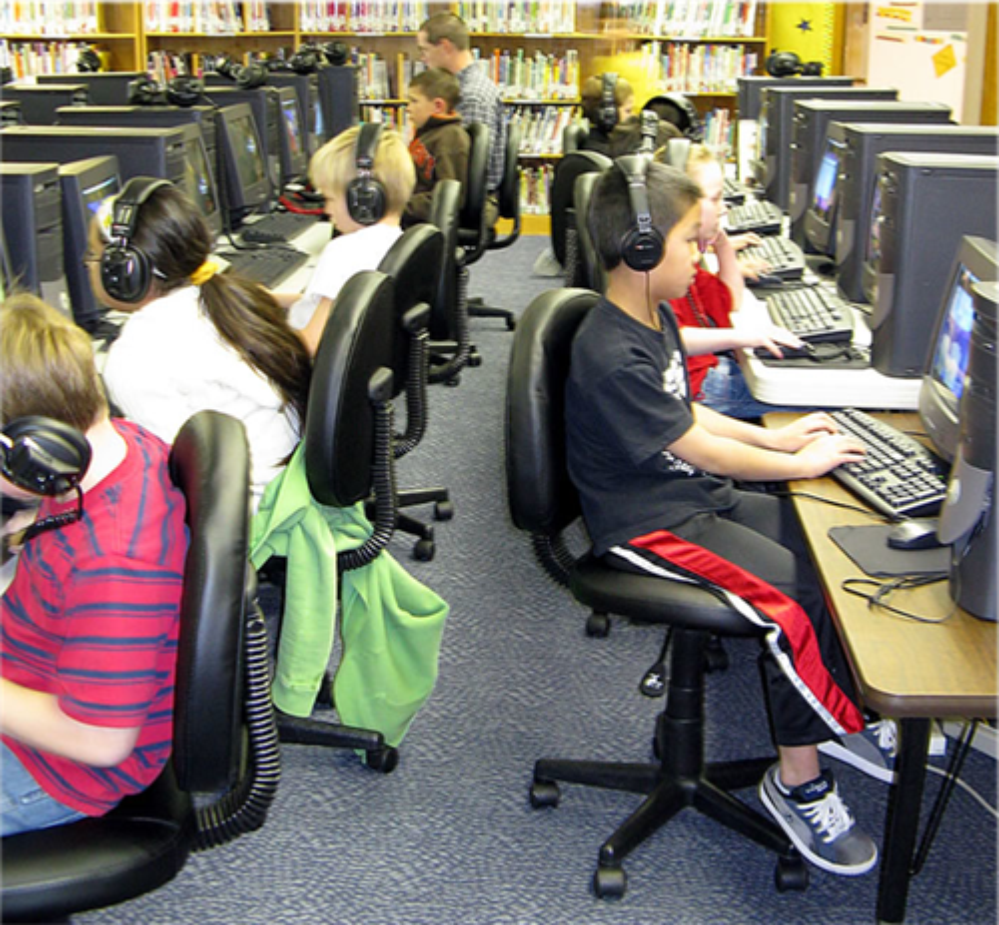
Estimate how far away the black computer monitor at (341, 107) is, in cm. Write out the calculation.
Endpoints: (325, 65), (329, 140)
Real size ≈ 33.2 cm
Apparent size = √((329 − 325)² + (140 − 65)²) = 75 px
Focal length ≈ 1240 px
Depth = focal length × real size / apparent size = 1240 × 33.2 / 75 = 548.9 cm
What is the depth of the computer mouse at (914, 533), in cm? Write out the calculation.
Endpoints: (887, 536), (937, 533)
Real size ≈ 6.3 cm
Apparent size = √((937 − 887)² + (536 − 533)²) = 50 px
Depth = focal length × real size / apparent size = 1240 × 6.3 / 50 = 156.2 cm
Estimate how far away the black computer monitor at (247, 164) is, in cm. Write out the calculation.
Endpoints: (234, 104), (252, 214)
Real size ≈ 34.8 cm
Apparent size = √((252 − 234)² + (214 − 104)²) = 111 px
Depth = focal length × real size / apparent size = 1240 × 34.8 / 111 = 388.8 cm
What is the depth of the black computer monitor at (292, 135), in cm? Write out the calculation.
Endpoints: (289, 86), (296, 182)
Real size ≈ 36.2 cm
Apparent size = √((296 − 289)² + (182 − 86)²) = 96 px
Depth = focal length × real size / apparent size = 1240 × 36.2 / 96 = 467.6 cm
